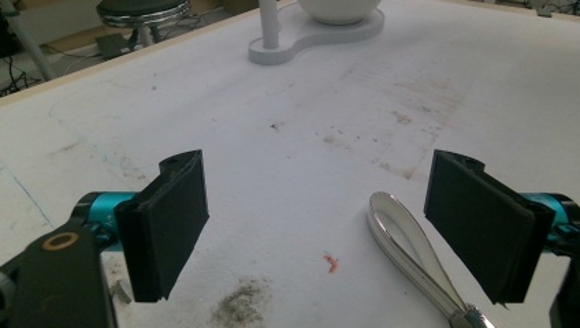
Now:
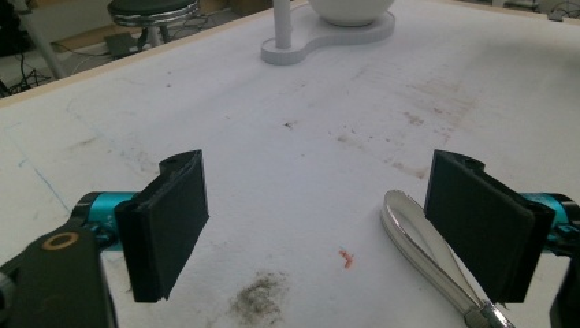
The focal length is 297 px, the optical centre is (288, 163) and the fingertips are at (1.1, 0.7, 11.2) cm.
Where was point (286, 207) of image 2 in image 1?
[271, 211]
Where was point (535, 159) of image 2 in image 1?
[524, 157]
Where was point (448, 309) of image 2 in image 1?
[434, 313]
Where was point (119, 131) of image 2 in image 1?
[102, 136]
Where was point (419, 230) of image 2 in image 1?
[405, 232]
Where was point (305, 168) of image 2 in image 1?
[291, 171]
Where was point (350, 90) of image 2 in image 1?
[338, 90]
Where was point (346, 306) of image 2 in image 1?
[330, 313]
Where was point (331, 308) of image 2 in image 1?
[314, 314]
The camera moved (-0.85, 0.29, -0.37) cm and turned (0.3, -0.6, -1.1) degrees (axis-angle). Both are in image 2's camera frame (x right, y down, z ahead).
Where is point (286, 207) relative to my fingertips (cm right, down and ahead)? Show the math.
Match in image 1: (271, 211)
Lens distortion: small
Corrected for the turn = (271, 211) rotated by (-0.3, 0.6, 1.1) degrees = (273, 212)
Disparity in x = 273 - 286 = -13 px
Pixels from centre = 273 - 288 = -15 px
Depth = (focal length · move right - pixels from centre · move ahead) / disparity = (297 · (-0.85) - (-15) · (-0.37)) / (-13) = (-252.45 - 5.55) / (-13) = -258 / (-13) = 19.8 cm
Right of the camera = (x - centre x) · depth / focal length = (286 - 288) · 19.8 / 297 = -0.1 cm
Down from the camera = (y - centre y) · depth / focal length = (207 - 163) · 19.8 / 297 = 2.9 cm
Offset = (right, down, depth) - fingertips = (-0.1, 2.9, 19.8) - (1.1, 0.7, 11.2) = (-1.2, 2.2, 8.6) cm
Between the fingers? no
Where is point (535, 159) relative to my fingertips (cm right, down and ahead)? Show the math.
Match in image 1: (524, 157)
Lens distortion: small
Corrected for the turn = (524, 157) rotated by (-0.3, 0.6, 1.1) degrees = (529, 163)
Disparity in x = 529 - 535 = -6 px, too small to triangulate
Depth by eye ≈ 23.1 cm
Right of the camera ≈ 19.4 cm
Down from the camera ≈ -0.3 cm
Offset = (right, down, depth) - fingertips = (19.4, -0.3, 23.1) - (1.1, 0.7, 11.2) = (18.3, -1.0, 11.9) cm
Between the fingers? no
